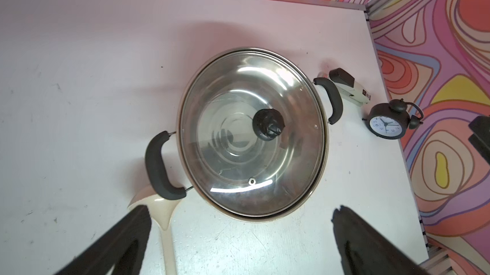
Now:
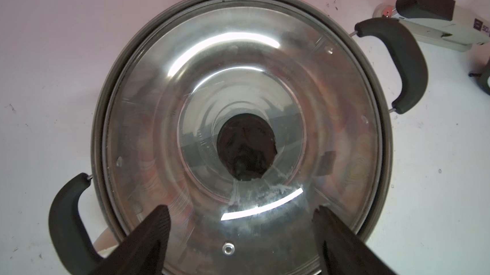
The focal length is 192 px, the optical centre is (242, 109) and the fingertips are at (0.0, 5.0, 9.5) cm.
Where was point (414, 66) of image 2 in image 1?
[338, 102]
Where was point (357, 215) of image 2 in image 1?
[310, 176]
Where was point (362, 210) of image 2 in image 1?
[313, 174]
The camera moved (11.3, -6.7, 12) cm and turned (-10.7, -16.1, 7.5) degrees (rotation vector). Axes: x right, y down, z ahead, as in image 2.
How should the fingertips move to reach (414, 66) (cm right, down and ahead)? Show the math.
Same point in image 1: (338, 102)
Lens distortion: small
Without the rotation = (338, 102) rotated by (10.7, 16.1, -7.5) degrees = (419, 40)
Disparity in y = 40 − 66 = -26 px
Pixels from centre = 40 − 109 = -69 px
Depth = (focal length × move down − pixels from centre × move ahead) / disparity = (192 × (-6.7) − (-69) × 12) / (-26) = (-1286.4 − (-828)) / (-26) = -458.4 / (-26) = 17.6 cm
Right of the camera ≈ 15.7 cm
Down from the camera ≈ -3.7 cm
From the fingertips = (right, down, depth) − fingertips = (15.7, -3.7, 17.6) − (0.0, 5.0, 9.5) = (15.7, -8.7, 8.1) cm
Would the fingertips close on that exact spot? no
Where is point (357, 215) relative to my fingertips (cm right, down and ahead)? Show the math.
Same point in image 1: (310, 176)
Lens distortion: small
Without the rotation = (310, 176) rotated by (10.7, 16.1, -7.5) degrees = (382, 131)
Disparity in y = 131 − 215 = -84 px
Pixels from centre = 131 − 109 = 22 px
Depth = (focal length × move down − pixels from centre × move ahead) / disparity = (192 × (-6.7) − 22 × 12) / (-84) = (-1286.4 − 264) / (-84) = -1550.4 / (-84) = 18.5 cm
Right of the camera ≈ 11.1 cm
Down from the camera ≈ 9.6 cm
From the fingertips = (right, down, depth) − fingertips = (11.1, 9.6, 18.5) − (0.0, 5.0, 9.5) = (11.1, 4.6, 9.0) cm
Would the fingertips close on that exact spot? no
